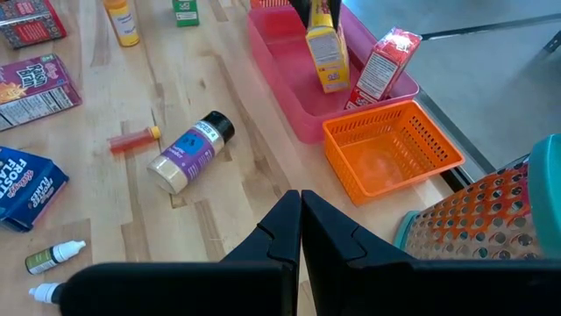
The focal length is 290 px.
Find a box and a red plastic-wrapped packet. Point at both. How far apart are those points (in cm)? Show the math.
Box: pixel (38, 90), depth ≈ 36.4 cm
Red plastic-wrapped packet: pixel (394, 49), depth ≈ 35.1 cm
Offset in the image plane ≈ 45.8 cm
Depth offset = 36.4 − 35.1 = 1.3 cm
Distance = √(offset in the image plane² + depth offset²) = √(45.8² + 1.3²) = 45.8 cm
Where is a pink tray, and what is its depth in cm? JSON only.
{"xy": [299, 106], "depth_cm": 36.2}
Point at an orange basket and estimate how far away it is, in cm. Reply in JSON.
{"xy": [388, 148], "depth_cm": 42.3}
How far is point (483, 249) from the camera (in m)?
0.211
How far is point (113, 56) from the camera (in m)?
0.471
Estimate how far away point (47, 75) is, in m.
0.380
